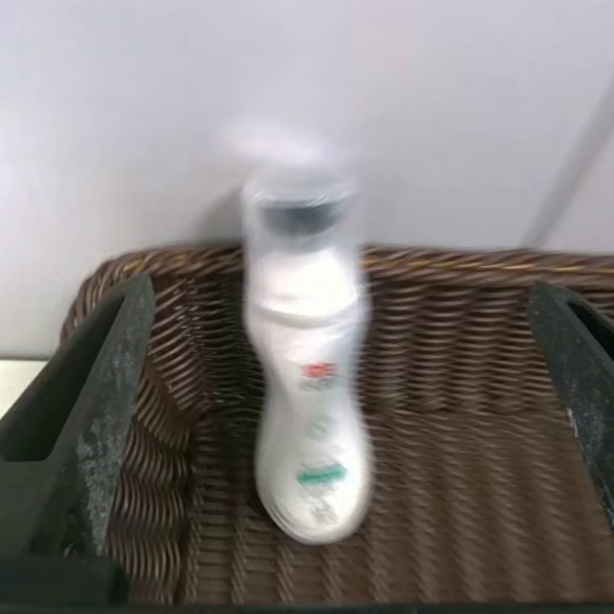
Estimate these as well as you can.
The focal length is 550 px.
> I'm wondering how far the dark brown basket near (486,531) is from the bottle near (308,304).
15.9 centimetres
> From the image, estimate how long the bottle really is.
16.0 centimetres
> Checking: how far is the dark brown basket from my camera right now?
26.3 centimetres
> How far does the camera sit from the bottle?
18.6 centimetres
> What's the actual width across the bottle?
3.7 centimetres
